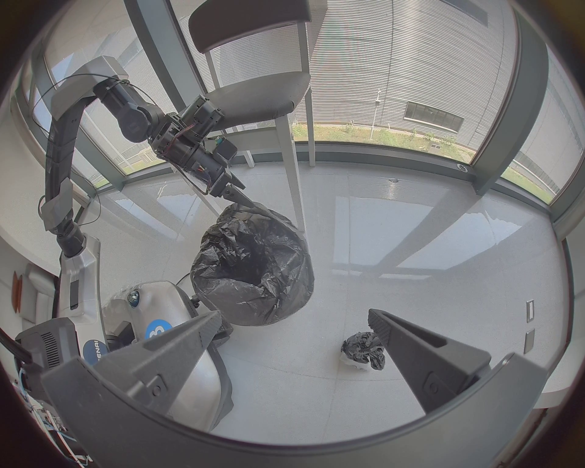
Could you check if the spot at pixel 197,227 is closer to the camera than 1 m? yep
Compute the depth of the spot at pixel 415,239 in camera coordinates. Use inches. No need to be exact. 20 in
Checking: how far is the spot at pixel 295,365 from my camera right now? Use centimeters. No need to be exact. 39 cm
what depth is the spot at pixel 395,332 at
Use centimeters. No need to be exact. 6 cm
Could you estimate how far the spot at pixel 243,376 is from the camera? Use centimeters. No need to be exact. 39 cm
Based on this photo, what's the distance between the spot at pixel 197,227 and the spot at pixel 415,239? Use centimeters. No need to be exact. 94 cm
